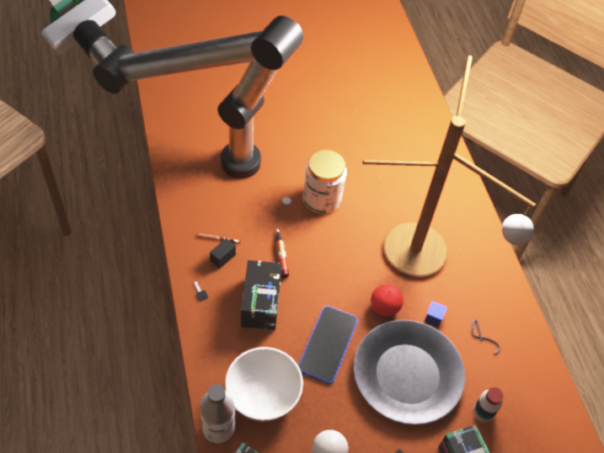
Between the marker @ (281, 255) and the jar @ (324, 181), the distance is 0.18 meters.
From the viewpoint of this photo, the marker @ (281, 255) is 1.69 meters away.
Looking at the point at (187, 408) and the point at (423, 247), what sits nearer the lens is the point at (423, 247).
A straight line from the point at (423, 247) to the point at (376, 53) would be 0.63 meters long.
